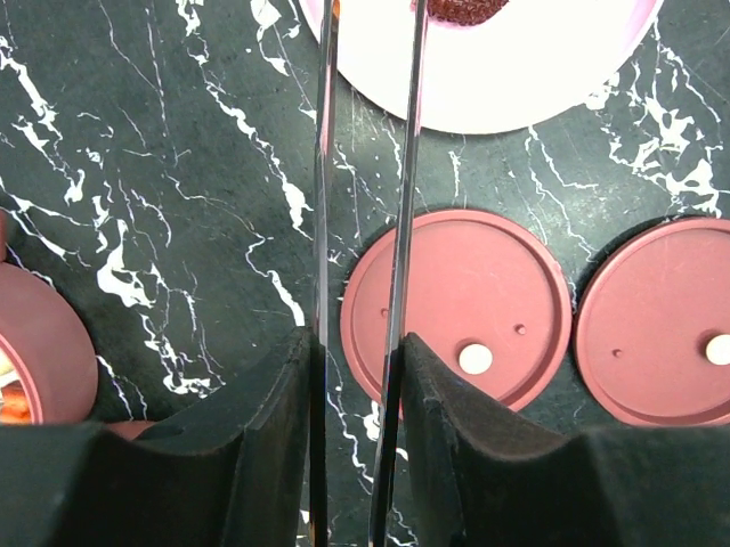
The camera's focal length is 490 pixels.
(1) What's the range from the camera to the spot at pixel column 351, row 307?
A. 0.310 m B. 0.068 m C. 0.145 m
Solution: A. 0.310 m
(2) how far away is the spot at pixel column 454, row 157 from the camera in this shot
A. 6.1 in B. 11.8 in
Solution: B. 11.8 in
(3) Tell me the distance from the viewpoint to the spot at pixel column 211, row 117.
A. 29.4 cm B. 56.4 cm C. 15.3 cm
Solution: A. 29.4 cm
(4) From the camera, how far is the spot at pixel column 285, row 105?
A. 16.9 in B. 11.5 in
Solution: B. 11.5 in
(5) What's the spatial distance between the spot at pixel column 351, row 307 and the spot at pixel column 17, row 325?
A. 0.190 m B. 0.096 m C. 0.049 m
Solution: A. 0.190 m
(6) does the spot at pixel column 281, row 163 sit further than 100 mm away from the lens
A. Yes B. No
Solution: A. Yes
